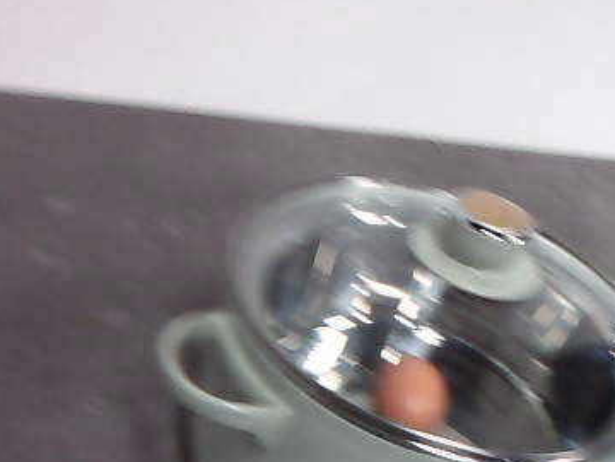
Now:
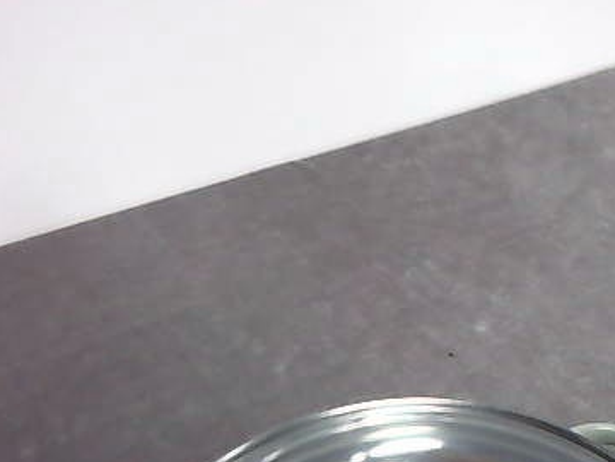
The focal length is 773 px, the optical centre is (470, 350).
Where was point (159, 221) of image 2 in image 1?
[321, 136]
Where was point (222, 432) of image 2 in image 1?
hidden
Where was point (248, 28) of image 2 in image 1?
[433, 24]
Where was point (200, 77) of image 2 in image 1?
[388, 47]
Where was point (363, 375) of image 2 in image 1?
hidden
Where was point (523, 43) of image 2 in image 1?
out of view
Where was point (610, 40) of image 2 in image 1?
out of view
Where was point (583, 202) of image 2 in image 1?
out of view
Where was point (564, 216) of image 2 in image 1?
out of view
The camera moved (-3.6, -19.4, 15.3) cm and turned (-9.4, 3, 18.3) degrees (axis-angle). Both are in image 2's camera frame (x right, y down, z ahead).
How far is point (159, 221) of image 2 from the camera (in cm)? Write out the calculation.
Match in image 1: (321, 136)
Lens distortion: small
Corrected for the turn = (321, 136) rotated by (9.4, -3, -18.3) degrees = (184, 60)
Disparity in y = 60 - 221 = -161 px
Pixels from centre = 60 - 350 = -290 px
Depth = (focal length · move down - pixels from centre · move ahead) / disparity = (773 · (-19.4) - (-290) · 15.3) / (-161) = (-14996.2 - (-4437)) / (-161) = -10559.2 / (-161) = 65.6 cm
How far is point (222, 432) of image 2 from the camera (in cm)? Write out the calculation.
Match in image 1: hidden, so can't triangulate
Depth ≈ 49.8 cm
